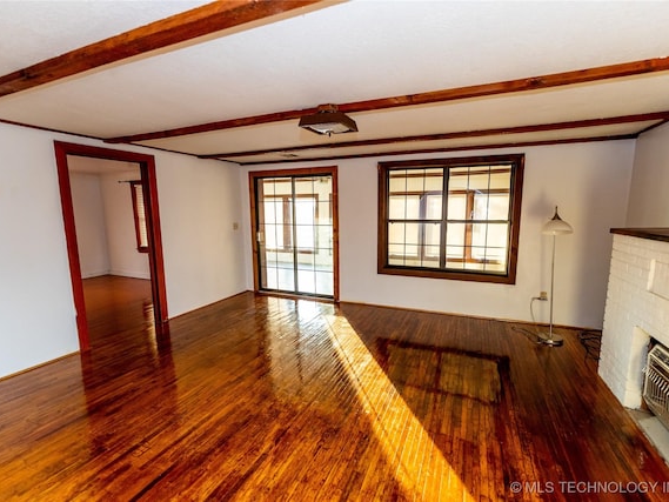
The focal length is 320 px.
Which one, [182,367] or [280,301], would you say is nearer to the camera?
[182,367]

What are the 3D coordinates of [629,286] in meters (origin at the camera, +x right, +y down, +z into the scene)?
(2.42, 0.29, 2.51)

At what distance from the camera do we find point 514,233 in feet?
13.8

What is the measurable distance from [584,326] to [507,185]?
6.91 feet

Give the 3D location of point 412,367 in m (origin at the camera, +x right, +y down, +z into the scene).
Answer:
(0.79, 1.18, 3.20)

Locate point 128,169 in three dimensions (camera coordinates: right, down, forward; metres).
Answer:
(-4.36, -1.73, 7.04)

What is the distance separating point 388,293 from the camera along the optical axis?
16.8ft

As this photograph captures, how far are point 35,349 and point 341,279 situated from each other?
380 cm

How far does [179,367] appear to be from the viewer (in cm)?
332

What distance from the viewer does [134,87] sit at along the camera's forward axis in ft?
7.61

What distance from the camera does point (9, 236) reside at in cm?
322

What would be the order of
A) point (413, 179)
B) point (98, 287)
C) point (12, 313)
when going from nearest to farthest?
point (12, 313)
point (413, 179)
point (98, 287)

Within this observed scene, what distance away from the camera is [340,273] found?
5434mm

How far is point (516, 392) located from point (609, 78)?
245cm

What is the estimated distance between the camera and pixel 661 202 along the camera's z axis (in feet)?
9.85

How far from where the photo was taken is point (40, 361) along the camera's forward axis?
3.46 metres

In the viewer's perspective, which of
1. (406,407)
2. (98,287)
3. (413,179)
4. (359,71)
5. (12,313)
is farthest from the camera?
(98,287)

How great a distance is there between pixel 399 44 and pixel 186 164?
4.21m

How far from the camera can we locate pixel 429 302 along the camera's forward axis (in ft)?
15.9

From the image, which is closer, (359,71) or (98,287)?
(359,71)

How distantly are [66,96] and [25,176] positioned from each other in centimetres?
136

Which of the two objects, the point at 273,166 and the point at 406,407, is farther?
the point at 273,166

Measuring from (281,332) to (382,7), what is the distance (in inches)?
143
